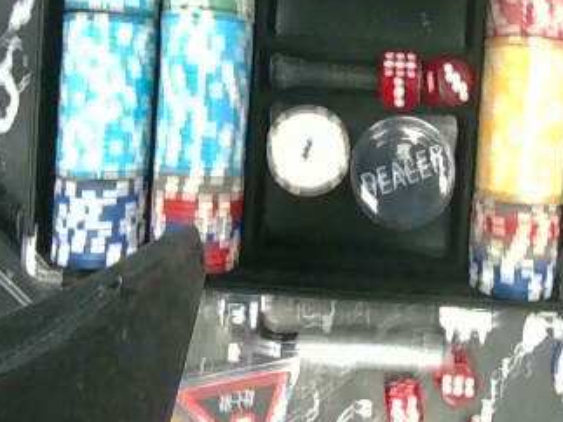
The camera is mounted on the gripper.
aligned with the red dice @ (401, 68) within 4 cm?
No

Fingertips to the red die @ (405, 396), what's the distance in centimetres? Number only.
20.5

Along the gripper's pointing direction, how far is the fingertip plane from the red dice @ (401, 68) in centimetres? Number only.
14.9

